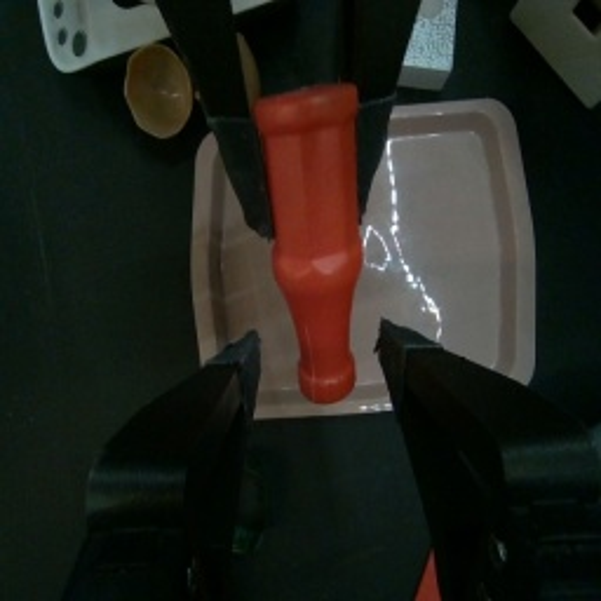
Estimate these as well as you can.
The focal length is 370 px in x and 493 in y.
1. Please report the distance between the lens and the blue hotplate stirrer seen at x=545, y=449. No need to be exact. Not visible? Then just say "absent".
absent
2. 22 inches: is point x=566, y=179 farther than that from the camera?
No
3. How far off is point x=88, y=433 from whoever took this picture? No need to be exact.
10 inches
